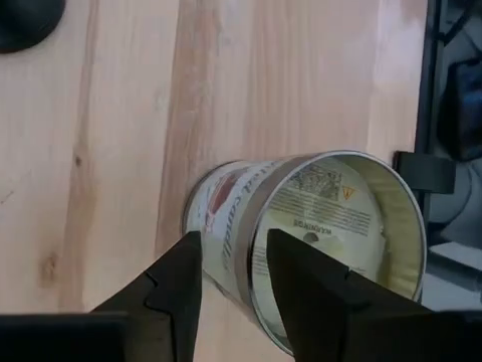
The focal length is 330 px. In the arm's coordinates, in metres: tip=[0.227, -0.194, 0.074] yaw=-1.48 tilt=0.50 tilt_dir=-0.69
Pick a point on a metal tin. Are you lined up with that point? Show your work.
Metal tin: at (233, 195)
Where the gripper would land: (165, 216)
Offset right in the image ≈ 0.011 m
Offset up in the image ≈ 0.014 m
Image right, in the arm's axes = (cos(yaw), sin(yaw)) = (cos(-1.48), sin(-1.48)) = (0.091, -0.996)
Image up, in the arm's axes = (-sin(yaw), cos(yaw)) = (0.996, 0.091)
Move = offset right · image right + offset up · image up = 0.011 · (0.091, -0.996) + 0.014 · (0.996, 0.091) = (0.015, -0.010) m
Target = tip + move = (0.227, -0.194) + (0.015, -0.010) = (0.242, -0.204) m
Length of the move = √(0.015² + (-0.010)²) = 0.018 m
Lined up (within 0.02 m)? 0.018 < 0.02, so yes
